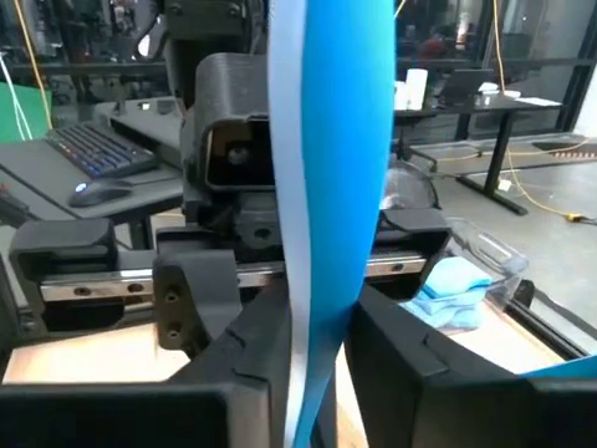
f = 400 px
(1) The surface at (347, 390) and the surface at (571, 29): which of them is farther from the lens?
Solution: surface at (571, 29)
(2) The surface at (3, 274) and the surface at (379, 19): which of them is farther from the lens?
Solution: surface at (3, 274)
(3) The surface at (445, 133) and the surface at (460, 49): which of them is farther from the lens?
Solution: surface at (445, 133)
(4) What depth does the camera see the surface at (483, 315) at (cm)? Digits only.
Solution: 65.2
